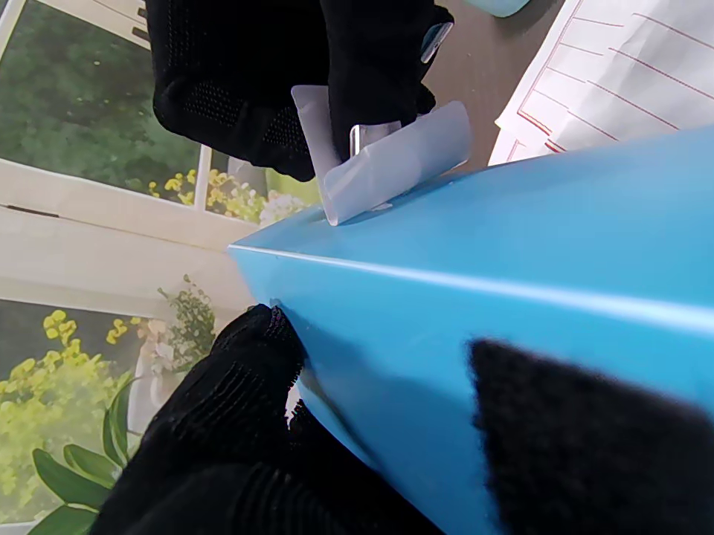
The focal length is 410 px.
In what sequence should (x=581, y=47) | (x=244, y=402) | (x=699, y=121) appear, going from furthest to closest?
1. (x=581, y=47)
2. (x=699, y=121)
3. (x=244, y=402)

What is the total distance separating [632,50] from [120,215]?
0.431 meters

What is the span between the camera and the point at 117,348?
14.61 inches

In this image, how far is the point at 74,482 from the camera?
324mm

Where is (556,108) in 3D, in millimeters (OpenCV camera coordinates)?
(133, -106, 278)

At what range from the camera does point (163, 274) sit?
416 mm

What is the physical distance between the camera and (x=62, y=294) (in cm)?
36.0

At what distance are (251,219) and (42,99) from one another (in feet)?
0.776

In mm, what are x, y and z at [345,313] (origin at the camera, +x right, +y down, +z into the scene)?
(-2, 9, 81)

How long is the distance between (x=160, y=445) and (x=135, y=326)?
375 mm

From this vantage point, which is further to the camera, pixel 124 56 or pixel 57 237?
pixel 124 56

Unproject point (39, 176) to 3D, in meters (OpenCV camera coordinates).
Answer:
(-0.303, -0.087, 0.380)

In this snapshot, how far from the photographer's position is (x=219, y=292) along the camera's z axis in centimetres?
44.4

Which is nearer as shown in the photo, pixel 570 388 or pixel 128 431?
pixel 570 388

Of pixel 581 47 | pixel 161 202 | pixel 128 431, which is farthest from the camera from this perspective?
pixel 161 202

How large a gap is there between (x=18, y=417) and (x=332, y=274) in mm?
378

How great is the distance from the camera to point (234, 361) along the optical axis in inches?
3.22

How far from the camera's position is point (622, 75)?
20.5cm

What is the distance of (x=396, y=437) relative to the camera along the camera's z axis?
81 mm

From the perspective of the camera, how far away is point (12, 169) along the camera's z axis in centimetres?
36.9

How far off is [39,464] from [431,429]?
38.8cm

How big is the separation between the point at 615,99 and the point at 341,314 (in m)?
0.203

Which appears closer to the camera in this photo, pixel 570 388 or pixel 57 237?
pixel 570 388
